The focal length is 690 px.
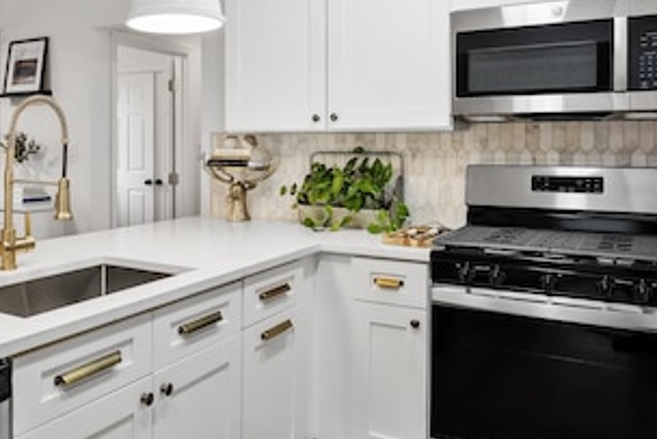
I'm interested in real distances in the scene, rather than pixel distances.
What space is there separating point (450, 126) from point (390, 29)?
48 cm

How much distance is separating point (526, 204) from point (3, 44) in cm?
377

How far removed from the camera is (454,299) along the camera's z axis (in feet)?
8.22

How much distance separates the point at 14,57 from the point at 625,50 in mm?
3891

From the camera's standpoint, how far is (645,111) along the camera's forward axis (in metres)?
2.49

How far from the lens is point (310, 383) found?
281 cm

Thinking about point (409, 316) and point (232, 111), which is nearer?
point (409, 316)

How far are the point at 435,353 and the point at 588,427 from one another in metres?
0.50

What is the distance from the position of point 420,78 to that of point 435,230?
622 mm

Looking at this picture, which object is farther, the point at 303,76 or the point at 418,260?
the point at 303,76

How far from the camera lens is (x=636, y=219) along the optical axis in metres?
2.73

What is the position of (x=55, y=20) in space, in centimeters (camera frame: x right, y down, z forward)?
(-186, -135, 434)

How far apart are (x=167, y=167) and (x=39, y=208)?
1350 mm

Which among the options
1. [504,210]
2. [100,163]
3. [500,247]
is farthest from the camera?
[100,163]

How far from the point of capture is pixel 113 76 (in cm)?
424

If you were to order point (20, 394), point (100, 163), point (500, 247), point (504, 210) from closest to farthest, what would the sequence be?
point (20, 394) → point (500, 247) → point (504, 210) → point (100, 163)

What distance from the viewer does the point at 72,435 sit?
61.1 inches

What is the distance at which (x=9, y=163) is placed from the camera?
1917 mm

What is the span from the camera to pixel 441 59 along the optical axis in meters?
2.77

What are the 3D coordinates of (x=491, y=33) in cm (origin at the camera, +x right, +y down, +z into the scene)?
(60, -71, 265)

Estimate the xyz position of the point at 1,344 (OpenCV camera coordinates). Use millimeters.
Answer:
(-648, 249, 1309)

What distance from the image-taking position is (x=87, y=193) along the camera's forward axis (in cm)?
431

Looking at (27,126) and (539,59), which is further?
(27,126)
